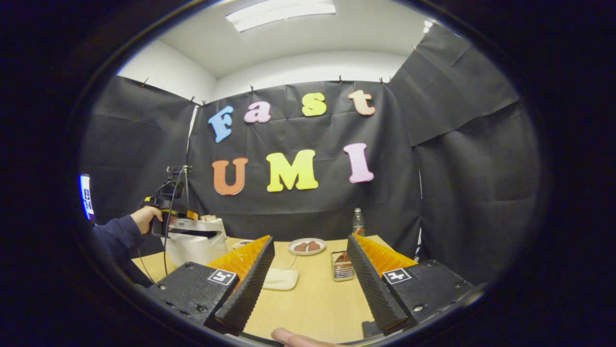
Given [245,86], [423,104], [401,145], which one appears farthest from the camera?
[245,86]

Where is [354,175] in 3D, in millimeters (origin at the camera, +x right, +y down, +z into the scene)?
(307, -11, 1001)

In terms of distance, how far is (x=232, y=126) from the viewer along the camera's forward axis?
1115 millimetres

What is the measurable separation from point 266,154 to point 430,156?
1.156 meters

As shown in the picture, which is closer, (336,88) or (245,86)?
(336,88)

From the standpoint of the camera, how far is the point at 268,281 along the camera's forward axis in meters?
0.415

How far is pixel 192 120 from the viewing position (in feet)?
3.437

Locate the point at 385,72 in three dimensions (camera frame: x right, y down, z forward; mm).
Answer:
(978, -1505, 1328)

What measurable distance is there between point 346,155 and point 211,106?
1340 mm

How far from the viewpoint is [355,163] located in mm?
1013

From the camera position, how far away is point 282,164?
43.27 inches

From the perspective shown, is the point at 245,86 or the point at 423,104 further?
the point at 245,86

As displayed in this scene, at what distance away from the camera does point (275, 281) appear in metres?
0.420

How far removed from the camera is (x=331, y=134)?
109.8cm

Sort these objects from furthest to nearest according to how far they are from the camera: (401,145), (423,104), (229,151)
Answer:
(229,151) → (401,145) → (423,104)

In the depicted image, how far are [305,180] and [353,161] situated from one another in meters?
0.361

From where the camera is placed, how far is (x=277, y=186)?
3.499 feet

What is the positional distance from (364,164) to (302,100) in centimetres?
79.4

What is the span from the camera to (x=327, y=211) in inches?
38.63

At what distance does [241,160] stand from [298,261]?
0.884 metres

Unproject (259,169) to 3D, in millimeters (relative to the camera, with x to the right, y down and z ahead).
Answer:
(-364, -60, 1090)

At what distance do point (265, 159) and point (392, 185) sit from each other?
0.928 metres

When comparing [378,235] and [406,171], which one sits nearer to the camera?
[378,235]
